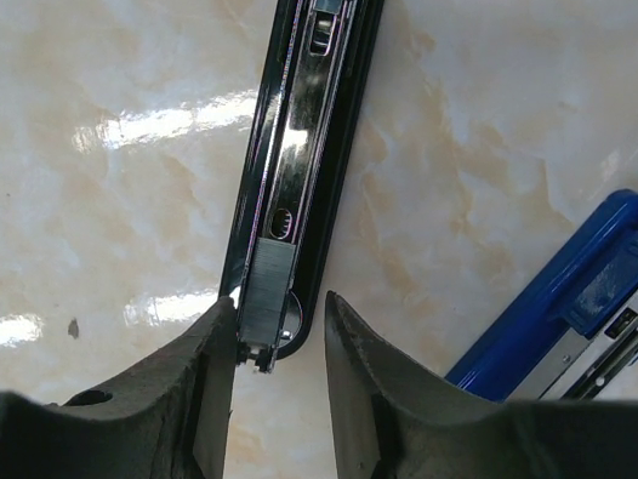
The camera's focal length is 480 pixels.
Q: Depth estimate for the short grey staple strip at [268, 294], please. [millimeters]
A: 148mm.
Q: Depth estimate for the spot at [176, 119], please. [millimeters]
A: 164mm.
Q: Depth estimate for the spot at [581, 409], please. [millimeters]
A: 35mm.
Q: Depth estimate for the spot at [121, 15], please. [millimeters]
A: 155mm.
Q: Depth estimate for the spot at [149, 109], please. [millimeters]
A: 163mm.
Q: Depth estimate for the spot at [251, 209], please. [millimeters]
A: 149mm.
